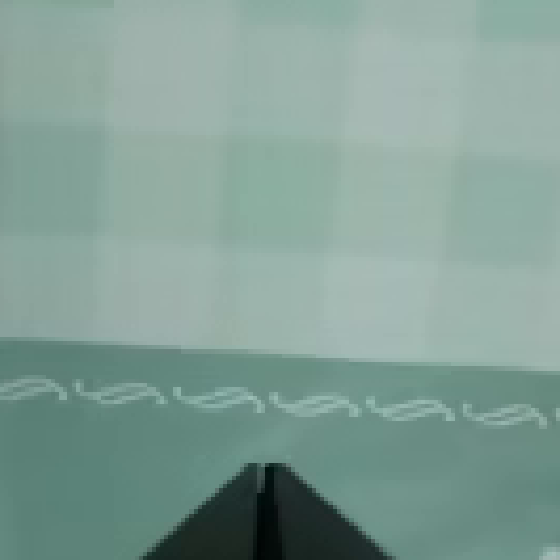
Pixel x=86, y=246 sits 0.346 m from the camera.
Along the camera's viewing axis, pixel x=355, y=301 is 0.354 m out.
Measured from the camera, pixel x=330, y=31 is 0.332 m away.
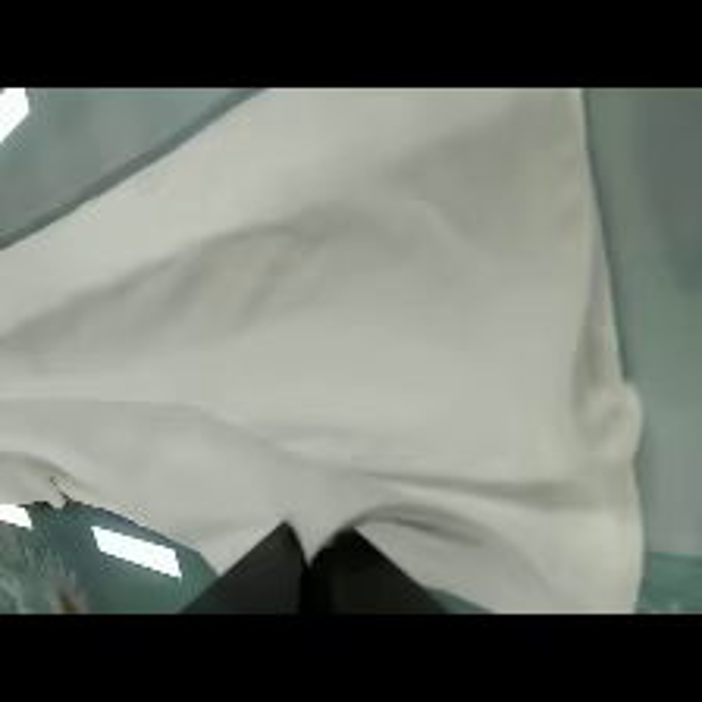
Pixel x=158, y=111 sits 0.313 m from the camera.
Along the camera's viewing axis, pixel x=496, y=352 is 0.227 m out.
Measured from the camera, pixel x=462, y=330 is 0.235 m away.
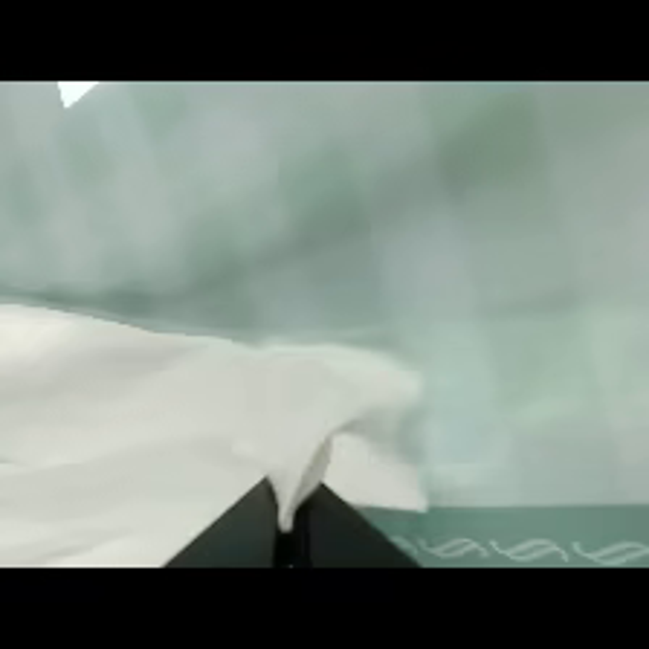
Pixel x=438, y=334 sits 0.282 m from the camera.
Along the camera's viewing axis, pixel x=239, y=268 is 0.342 m out.
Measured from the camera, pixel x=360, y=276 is 0.298 m away.
